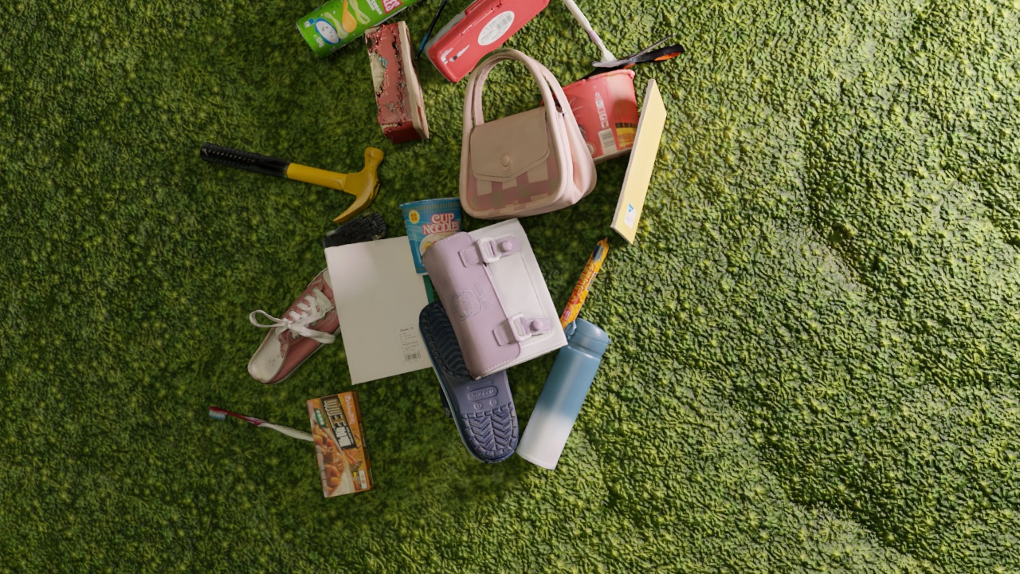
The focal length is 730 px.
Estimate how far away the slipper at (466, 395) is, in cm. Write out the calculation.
Opposite edges: (439, 301), (493, 462)
True span across the view ≈ 25.1 cm
Span in pixels = √((493 - 439)² + (462 - 301)²) = 170 px
Depth = focal length · true span / span in pixels = 730 · 25.1 / 170 = 107.8 cm
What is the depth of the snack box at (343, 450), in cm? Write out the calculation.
Opposite edges: (330, 395), (348, 493)
True span across the view ≈ 15.6 cm
Span in pixels = √((348 - 330)² + (493 - 395)²) = 100 px
Depth = focal length · true span / span in pixels = 730 · 15.6 / 100 = 113.9 cm
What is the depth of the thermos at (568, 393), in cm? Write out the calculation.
Opposite edges: (593, 323), (532, 463)
True span across the view ≈ 22.4 cm
Span in pixels = √((593 - 532)² + (463 - 323)²) = 153 px
Depth = focal length · true span / span in pixels = 730 · 22.4 / 153 = 106.9 cm
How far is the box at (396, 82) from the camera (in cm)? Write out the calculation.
Opposite edges: (385, 24), (406, 141)
True span across the view ≈ 18.3 cm
Span in pixels = √((406 - 385)² + (141 - 24)²) = 119 px
Depth = focal length · true span / span in pixels = 730 · 18.3 / 119 = 112.3 cm
